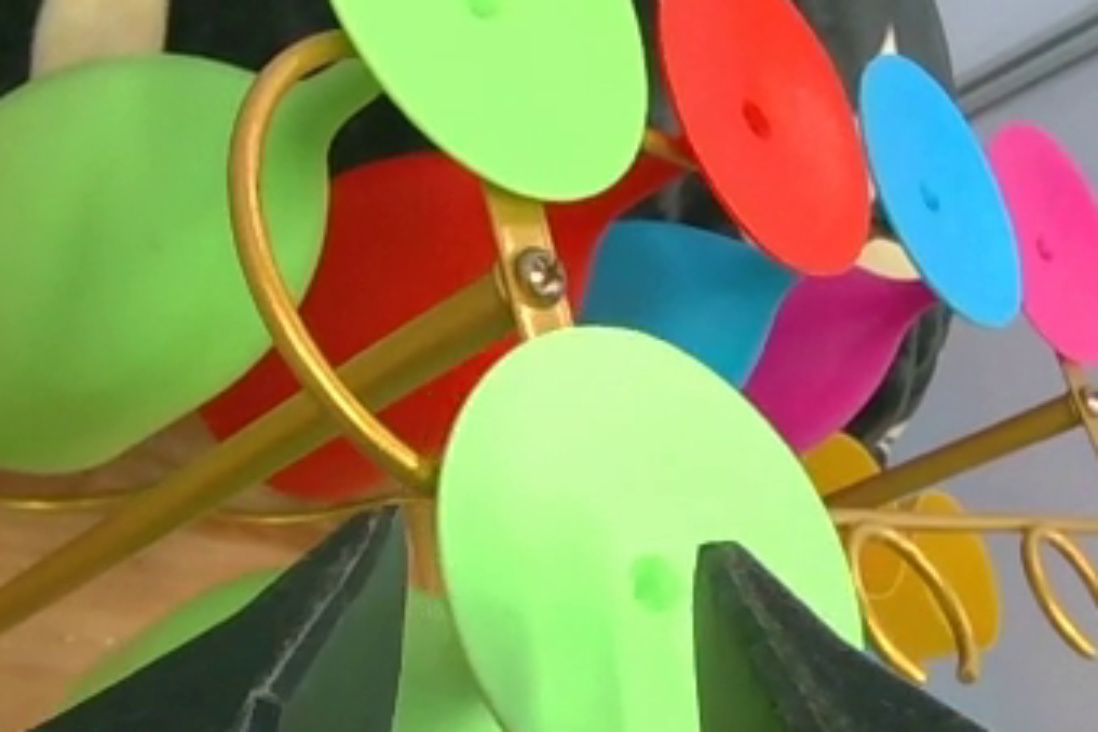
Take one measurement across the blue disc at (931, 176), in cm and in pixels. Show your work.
Real size: about 7.4 cm
Opposite edges: (878, 57), (998, 326)
Size in the image = sqrt((998 - 878)^2 + (326 - 57)^2) = 295 px
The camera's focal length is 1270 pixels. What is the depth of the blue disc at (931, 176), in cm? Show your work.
Depth = focal length * real size / size in the image = 1270 * 7.4 / 295 = 31.9 cm
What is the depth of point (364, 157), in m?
0.32
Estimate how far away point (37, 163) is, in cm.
24.5
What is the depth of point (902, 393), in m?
0.68
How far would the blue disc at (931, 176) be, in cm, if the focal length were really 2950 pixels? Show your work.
Depth = focal length * real size / size in the image = 2950 * 7.4 / 295 = 74.0 cm
